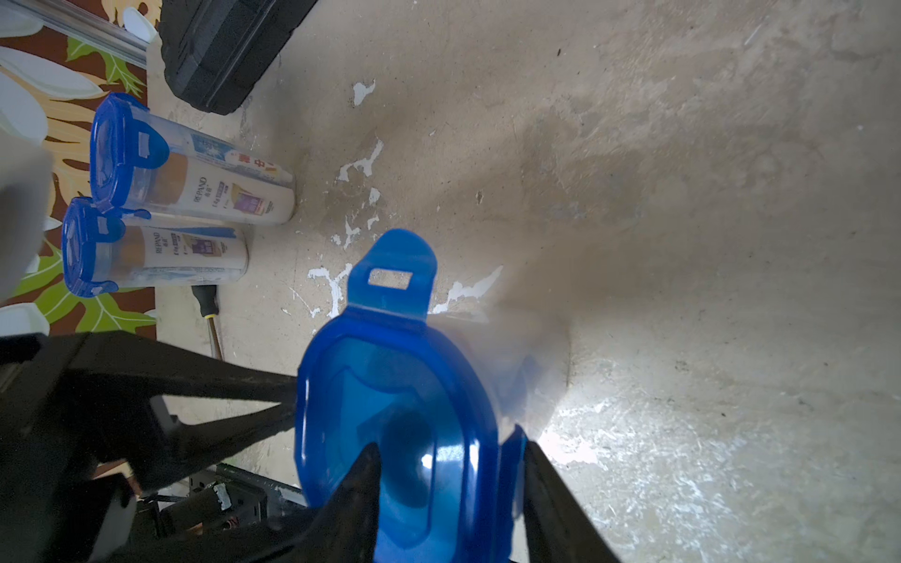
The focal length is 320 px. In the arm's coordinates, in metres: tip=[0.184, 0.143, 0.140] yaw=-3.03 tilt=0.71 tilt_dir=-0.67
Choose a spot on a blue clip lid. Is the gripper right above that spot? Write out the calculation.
Blue clip lid: pixel (129, 145)
Where the gripper would land: (450, 461)
Offset right in the picture ~ -0.275 m
Offset up in the picture ~ 0.145 m
Picture right, in the arm's axes = (cos(yaw), sin(yaw)) = (cos(-3.03), sin(-3.03)) = (-0.994, -0.111)
Picture up, in the arm's axes = (-sin(yaw), cos(yaw)) = (0.111, -0.994)
Move = offset right * picture right + offset up * picture up = -0.275 * (-0.994, -0.111) + 0.145 * (0.111, -0.994) = (0.289, -0.114) m
Target = tip + move = (0.184, 0.143) + (0.289, -0.114) = (0.473, 0.029) m
Length of the move = sqrt(0.289**2 + (-0.114)**2) = 0.311 m
Lined up (within 0.02 m)? 0.311 >= 0.02, so no
